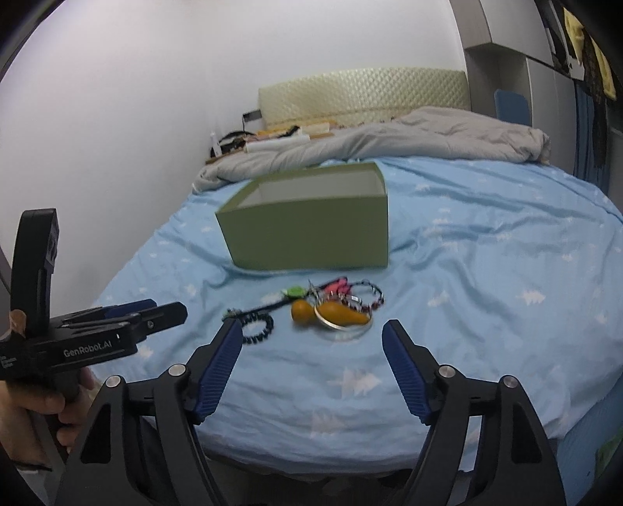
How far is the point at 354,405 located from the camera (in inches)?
7.19

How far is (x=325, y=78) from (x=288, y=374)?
6.483 ft

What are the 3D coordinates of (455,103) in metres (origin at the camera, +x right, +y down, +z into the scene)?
(1.181, -1.260, 1.348)

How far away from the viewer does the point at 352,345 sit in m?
0.23

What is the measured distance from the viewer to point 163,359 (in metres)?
0.25

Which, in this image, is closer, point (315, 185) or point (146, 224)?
point (315, 185)

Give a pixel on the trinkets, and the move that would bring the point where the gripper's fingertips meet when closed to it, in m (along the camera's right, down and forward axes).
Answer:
[331,311], offset (0.023, 0.019, 0.120)

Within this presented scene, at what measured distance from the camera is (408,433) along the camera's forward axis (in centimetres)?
15.4

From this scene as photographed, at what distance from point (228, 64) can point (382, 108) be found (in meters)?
1.38

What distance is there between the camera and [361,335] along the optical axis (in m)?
0.24

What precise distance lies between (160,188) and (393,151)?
1273 mm

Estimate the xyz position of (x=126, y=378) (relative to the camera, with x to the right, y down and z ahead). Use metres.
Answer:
(-0.257, 0.168, 0.232)

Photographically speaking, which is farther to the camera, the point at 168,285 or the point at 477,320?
the point at 168,285

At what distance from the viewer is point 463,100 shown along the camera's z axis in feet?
4.32

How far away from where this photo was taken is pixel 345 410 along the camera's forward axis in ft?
0.60

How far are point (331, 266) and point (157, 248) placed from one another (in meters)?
0.50

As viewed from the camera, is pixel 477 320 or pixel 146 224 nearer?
pixel 477 320

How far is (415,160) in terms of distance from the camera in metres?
0.70
